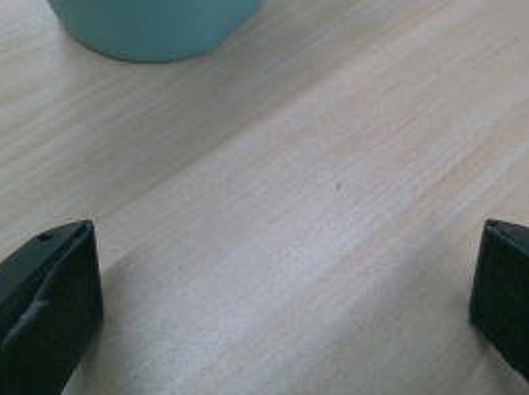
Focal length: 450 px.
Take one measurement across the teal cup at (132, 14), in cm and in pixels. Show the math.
Physical size ~ 6.2 cm
Edges: (56, 14), (254, 14)
Apparent size = 254 - 56 = 198 px
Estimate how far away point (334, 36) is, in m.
0.15
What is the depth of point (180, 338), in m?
0.10
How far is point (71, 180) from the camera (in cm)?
12.2
